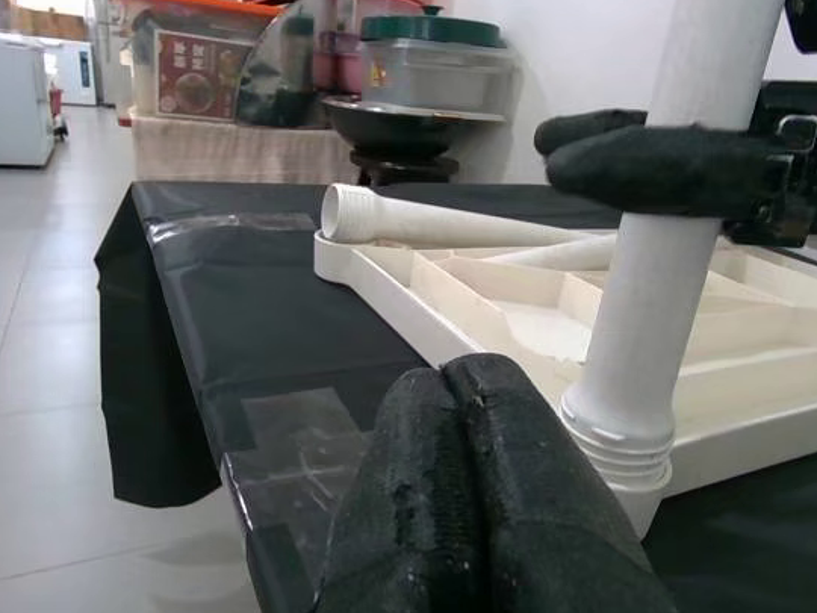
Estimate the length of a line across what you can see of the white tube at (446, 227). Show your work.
True span ≈ 22.7 cm
Edge pixels: (323, 211), (557, 242)
Apparent span = √((557 − 323)² + (242 − 211)²) = 236 px
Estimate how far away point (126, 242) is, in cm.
83.4
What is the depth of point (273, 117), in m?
1.506
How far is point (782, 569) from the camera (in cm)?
28.0
